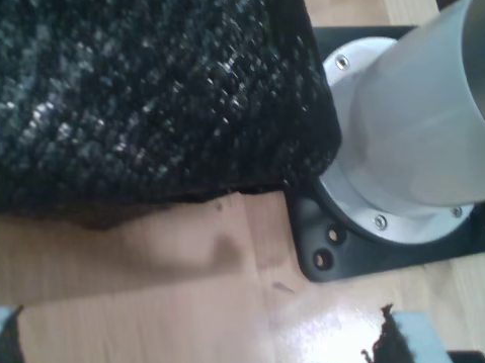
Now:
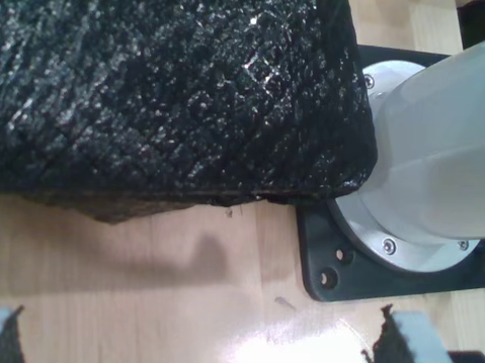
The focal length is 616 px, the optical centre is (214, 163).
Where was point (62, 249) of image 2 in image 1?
[59, 259]
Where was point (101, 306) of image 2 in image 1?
[102, 310]
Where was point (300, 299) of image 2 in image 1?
[297, 283]
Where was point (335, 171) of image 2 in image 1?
[299, 158]
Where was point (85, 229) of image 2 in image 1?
[79, 238]
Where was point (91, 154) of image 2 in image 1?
[56, 169]
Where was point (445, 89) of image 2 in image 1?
[409, 63]
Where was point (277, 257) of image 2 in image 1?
[271, 244]
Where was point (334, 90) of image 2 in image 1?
[290, 79]
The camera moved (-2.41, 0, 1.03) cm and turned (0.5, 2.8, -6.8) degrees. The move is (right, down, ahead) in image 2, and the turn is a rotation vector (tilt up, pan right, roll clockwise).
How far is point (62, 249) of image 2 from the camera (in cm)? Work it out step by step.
Match in image 1: (59, 259)
Lens distortion: small
Corrected for the turn = (59, 259) rotated by (-0.5, -2.8, 6.8) degrees = (16, 245)
Shift in x = 16 - 62 = -46 px
Pixels from centre = 16 - 214 = -198 px
Depth = (focal length * move right - pixels from centre * move ahead) / shift = (616 * (-2.41) - (-198) * 1.03) / (-46) = (-1484.56 - (-203.94)) / (-46) = -1280.62 / (-46) = 27.8 cm
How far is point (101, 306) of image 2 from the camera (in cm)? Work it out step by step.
Match in image 1: (102, 310)
Lens distortion: small
Corrected for the turn = (102, 310) rotated by (-0.5, -2.8, 6.8) degrees = (53, 301)
Shift in x = 53 - 101 = -48 px
Pixels from centre = 53 - 214 = -161 px
Depth = (focal length * move right - pixels from centre * move ahead) / shift = (616 * (-2.41) - (-161) * 1.03) / (-48) = (-1484.56 - (-165.83)) / (-48) = -1318.73 / (-48) = 27.5 cm
